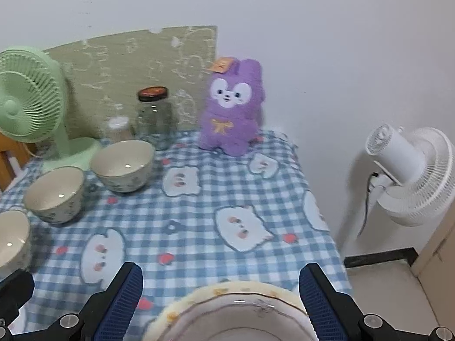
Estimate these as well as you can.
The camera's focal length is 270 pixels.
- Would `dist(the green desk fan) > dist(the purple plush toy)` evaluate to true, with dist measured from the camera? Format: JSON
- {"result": "no"}
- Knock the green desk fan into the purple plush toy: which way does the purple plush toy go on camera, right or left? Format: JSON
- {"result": "right"}
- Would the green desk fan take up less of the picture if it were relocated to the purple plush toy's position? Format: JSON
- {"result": "yes"}
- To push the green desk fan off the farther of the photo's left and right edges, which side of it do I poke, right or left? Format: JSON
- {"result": "left"}
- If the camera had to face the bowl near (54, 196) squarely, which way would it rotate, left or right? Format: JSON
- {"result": "left"}
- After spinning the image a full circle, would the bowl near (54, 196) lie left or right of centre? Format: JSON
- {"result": "left"}
